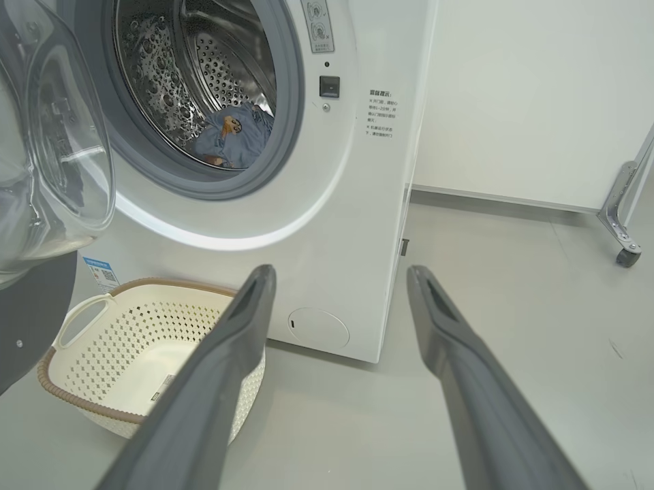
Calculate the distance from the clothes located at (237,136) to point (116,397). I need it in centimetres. 49.4 centimeters.
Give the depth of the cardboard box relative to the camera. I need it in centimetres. Not visible.
